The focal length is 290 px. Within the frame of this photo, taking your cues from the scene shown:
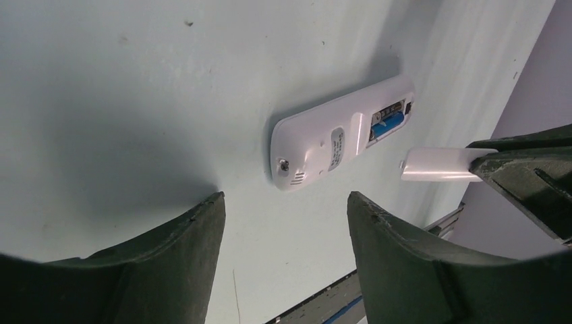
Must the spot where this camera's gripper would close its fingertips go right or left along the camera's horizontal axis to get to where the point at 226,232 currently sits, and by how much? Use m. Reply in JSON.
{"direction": "left", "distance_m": 0.034}

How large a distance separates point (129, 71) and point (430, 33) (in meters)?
0.244

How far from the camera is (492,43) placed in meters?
0.389

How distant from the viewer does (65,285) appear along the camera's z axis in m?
0.047

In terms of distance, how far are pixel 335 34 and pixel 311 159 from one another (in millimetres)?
73

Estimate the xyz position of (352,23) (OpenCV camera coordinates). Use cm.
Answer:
(3.8, -8.2, 17.2)

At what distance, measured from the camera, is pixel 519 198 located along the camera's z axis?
0.189 meters

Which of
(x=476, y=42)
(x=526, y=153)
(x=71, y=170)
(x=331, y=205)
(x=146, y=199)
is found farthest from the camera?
(x=476, y=42)

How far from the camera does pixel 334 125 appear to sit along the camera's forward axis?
16.6 centimetres

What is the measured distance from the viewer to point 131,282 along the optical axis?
0.063 meters

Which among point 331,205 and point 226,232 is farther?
point 331,205

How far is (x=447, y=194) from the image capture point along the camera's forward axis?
0.560 metres

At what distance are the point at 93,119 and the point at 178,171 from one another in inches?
1.57

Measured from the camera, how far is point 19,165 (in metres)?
0.088

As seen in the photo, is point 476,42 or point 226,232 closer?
point 226,232

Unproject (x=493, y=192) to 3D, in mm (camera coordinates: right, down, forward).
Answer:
(506, 75, 708)

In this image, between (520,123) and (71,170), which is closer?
(71,170)

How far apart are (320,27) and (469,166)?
12.9 cm

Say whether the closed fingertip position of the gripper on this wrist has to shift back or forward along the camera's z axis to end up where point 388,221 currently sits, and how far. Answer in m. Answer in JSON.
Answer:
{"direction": "back", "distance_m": 0.047}

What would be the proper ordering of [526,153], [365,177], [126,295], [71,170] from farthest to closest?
[365,177] → [526,153] → [71,170] → [126,295]

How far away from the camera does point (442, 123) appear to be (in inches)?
14.45

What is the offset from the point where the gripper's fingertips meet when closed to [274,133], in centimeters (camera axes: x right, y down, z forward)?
(-0.5, -3.4, 0.5)

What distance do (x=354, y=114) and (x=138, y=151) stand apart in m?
0.121

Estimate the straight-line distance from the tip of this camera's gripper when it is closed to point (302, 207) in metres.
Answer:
0.064

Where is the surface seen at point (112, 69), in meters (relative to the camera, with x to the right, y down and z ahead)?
(-0.058, -0.031, 0.096)

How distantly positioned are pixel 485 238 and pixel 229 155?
80.6 cm

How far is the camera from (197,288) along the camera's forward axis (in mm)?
108
